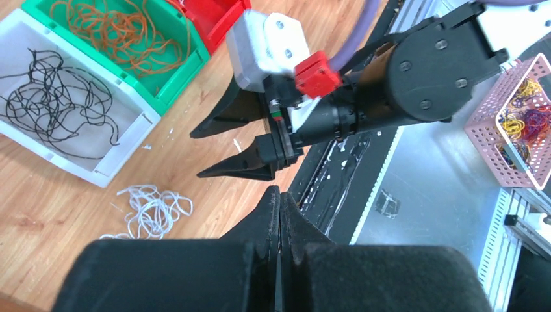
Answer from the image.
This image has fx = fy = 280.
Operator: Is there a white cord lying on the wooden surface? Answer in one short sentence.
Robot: Yes, a tangled white cord is lying on the wood.
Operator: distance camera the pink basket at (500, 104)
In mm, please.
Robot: 627 millimeters
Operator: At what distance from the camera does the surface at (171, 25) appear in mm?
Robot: 390 millimeters
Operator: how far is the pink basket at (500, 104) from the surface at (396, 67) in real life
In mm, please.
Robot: 631 millimeters
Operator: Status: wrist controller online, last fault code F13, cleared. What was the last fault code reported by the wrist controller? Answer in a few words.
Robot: Fault code F13
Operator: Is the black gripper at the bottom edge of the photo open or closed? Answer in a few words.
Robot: It looks closed.
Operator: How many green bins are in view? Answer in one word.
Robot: One
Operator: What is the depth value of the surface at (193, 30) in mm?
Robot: 386 millimeters
